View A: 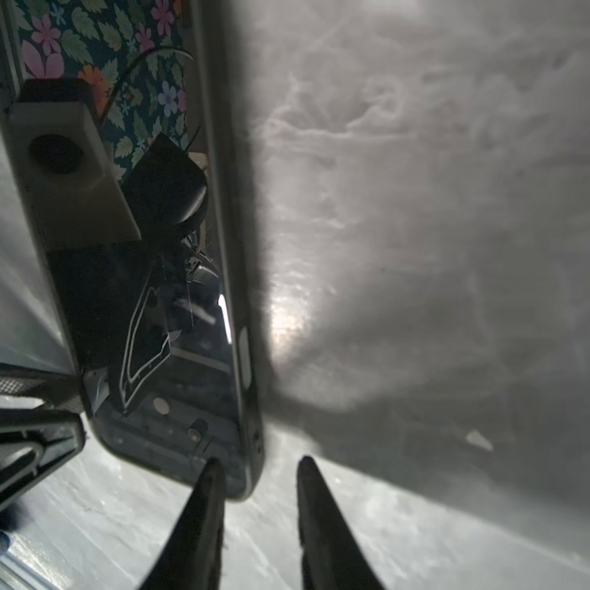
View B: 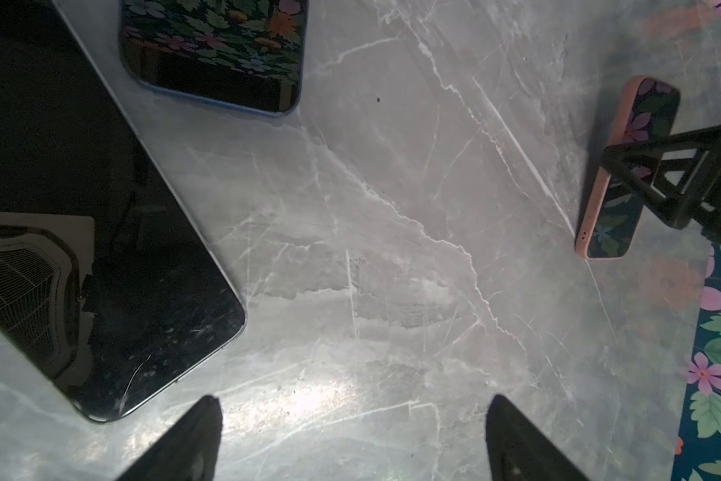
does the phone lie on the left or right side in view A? Left.
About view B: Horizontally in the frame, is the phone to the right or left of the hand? Left.
